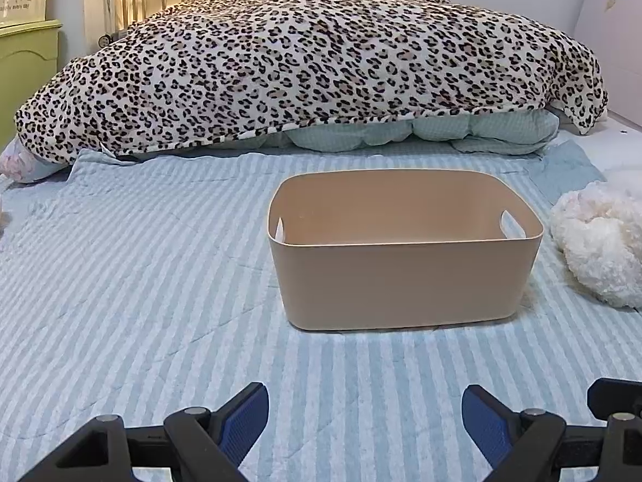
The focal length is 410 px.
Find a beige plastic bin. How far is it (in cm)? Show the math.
Position in the image: (404, 286)
Endpoints: (271, 253), (539, 244)
Size in the image = sqrt((539 - 271)^2 + (253 - 244)^2) = 268 px
Real size: about 26.7 cm
Depth = focal length * real size / size in the image = 410 * 26.7 / 268 = 40.8 cm
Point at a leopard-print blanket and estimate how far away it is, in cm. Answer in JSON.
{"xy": [311, 62], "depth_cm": 76.6}
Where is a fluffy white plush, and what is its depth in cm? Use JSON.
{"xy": [610, 247], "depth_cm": 45.9}
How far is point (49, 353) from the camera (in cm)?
37.3
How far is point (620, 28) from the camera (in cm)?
99.0
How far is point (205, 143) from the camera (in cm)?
84.1
